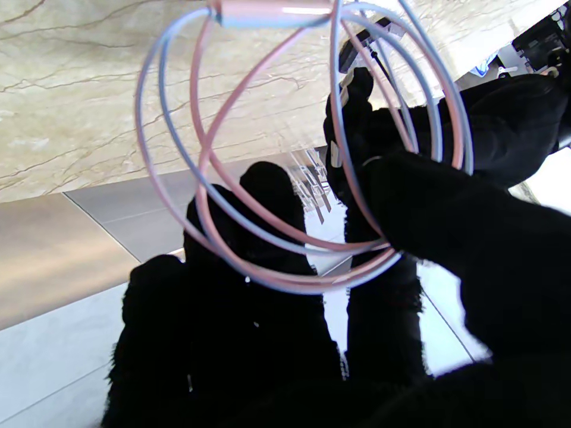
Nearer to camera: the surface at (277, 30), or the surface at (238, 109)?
the surface at (277, 30)
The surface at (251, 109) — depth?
approximately 43.5 cm
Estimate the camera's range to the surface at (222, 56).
approximately 31.0 cm
